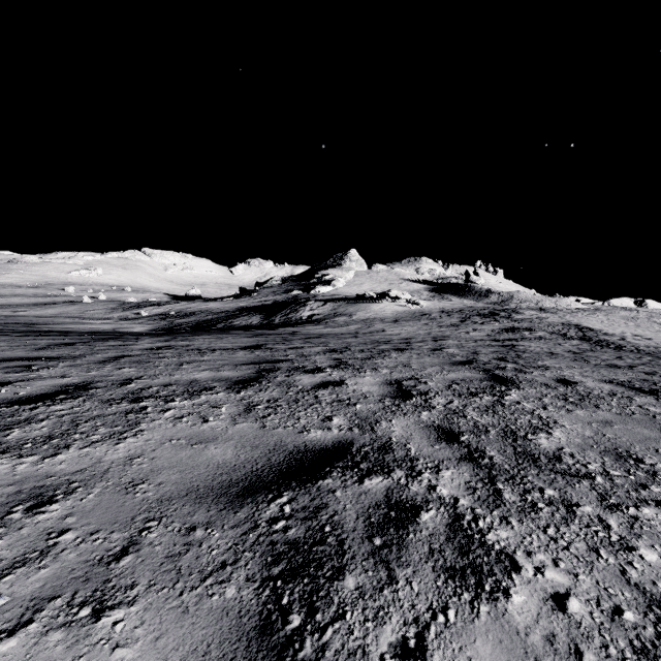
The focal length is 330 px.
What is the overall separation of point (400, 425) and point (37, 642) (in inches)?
106

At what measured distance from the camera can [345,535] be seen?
1.64 metres

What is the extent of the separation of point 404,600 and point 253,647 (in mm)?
580

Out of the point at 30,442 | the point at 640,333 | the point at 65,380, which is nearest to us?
the point at 30,442

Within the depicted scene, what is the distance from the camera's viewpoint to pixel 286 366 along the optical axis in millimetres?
5875

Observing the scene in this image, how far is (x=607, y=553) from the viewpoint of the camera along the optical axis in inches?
63.6

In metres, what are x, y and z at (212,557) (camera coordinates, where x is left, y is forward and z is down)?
(0.52, 1.46, 1.00)

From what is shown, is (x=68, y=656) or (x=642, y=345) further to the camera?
(x=642, y=345)

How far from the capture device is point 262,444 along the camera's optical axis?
2.62m

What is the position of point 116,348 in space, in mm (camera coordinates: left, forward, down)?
(4678, 7215, 395)

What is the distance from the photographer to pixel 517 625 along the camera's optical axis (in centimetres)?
122

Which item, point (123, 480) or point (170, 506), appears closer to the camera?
point (170, 506)

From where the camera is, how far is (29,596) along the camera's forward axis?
1.22 meters

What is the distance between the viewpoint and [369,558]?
1501 millimetres

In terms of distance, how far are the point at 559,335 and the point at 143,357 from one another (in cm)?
1941

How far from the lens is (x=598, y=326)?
22.7 meters

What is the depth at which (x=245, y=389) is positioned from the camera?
4.17 metres

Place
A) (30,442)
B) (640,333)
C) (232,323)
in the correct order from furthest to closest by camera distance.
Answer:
(232,323) → (640,333) → (30,442)

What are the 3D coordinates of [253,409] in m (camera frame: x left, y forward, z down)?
(0.80, 3.44, 0.82)

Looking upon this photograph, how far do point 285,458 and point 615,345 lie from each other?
1765cm

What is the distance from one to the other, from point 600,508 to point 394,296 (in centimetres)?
3561

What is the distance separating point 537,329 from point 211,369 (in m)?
20.1

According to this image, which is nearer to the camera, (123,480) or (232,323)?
(123,480)
